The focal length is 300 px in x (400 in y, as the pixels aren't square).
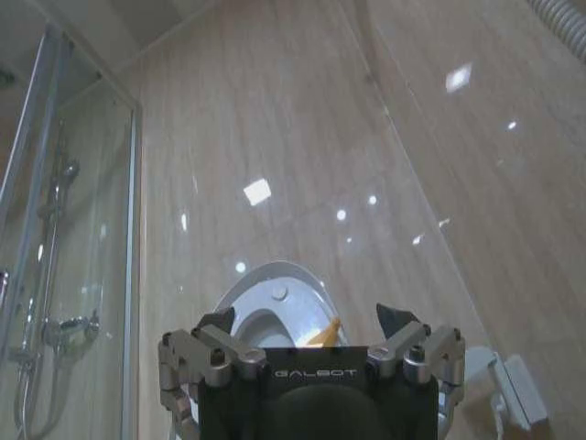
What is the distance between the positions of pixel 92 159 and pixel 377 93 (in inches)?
45.25

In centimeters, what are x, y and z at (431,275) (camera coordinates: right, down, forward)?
(36.2, 10.0, 80.7)

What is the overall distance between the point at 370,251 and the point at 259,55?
915mm

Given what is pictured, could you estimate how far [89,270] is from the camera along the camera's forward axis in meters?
1.023

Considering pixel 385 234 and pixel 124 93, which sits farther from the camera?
pixel 124 93

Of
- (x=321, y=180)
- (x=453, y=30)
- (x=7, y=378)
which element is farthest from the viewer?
(x=321, y=180)

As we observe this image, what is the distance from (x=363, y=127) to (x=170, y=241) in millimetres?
820

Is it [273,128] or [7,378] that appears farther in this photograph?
[273,128]

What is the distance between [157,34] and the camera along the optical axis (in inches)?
63.98

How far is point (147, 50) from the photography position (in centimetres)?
167.4

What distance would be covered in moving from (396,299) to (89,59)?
4.713 ft

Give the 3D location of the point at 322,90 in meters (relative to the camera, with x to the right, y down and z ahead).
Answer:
(0.097, -0.409, 1.188)

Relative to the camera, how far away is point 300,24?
135.8 cm

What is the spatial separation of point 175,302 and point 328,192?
632 mm

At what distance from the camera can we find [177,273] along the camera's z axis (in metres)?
1.127

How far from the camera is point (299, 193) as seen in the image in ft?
3.486

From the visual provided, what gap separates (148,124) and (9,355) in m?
0.981

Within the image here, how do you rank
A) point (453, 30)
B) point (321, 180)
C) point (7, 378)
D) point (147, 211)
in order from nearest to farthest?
point (453, 30) → point (7, 378) → point (321, 180) → point (147, 211)

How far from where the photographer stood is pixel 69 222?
3.313ft

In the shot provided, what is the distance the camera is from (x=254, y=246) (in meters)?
1.057

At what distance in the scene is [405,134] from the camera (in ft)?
3.058

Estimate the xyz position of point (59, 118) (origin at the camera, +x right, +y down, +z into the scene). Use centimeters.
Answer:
(-88.3, -29.9, 107.8)

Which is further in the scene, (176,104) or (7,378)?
(176,104)
